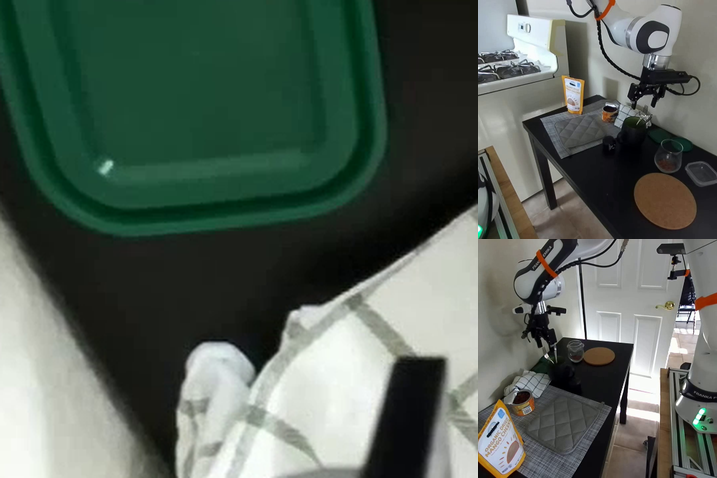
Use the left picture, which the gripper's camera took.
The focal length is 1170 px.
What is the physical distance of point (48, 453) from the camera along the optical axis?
306 mm

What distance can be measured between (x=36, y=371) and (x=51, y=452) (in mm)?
21

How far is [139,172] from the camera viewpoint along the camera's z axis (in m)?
0.312

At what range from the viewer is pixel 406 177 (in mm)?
306

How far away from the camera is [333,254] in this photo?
317 millimetres

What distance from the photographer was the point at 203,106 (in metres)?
0.303

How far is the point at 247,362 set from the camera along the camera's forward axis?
12.92 inches

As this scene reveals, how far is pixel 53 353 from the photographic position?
1.072ft

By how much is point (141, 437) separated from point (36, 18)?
0.394ft

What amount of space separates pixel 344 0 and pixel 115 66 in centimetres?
5.8

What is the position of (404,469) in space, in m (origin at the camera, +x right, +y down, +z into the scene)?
(0.018, 0.025, 0.125)

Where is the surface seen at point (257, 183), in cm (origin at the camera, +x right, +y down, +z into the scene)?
(0.5, -1.4, 30.7)

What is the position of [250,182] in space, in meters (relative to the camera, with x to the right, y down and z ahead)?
(0.004, -0.014, 0.307)

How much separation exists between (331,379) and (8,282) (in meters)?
0.087

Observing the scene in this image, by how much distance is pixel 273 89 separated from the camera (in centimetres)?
29.9

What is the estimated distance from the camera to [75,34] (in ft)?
0.992
